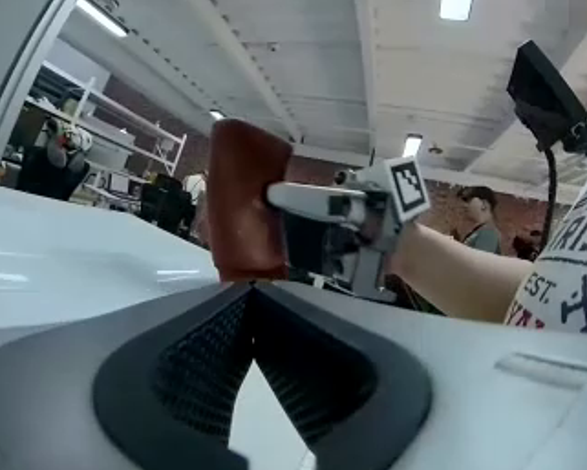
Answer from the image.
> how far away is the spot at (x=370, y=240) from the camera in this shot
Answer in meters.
0.30
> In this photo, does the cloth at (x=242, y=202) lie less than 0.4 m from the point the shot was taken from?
yes
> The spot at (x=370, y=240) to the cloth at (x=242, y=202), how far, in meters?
0.14
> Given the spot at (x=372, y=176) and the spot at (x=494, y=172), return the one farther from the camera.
spot at (x=494, y=172)
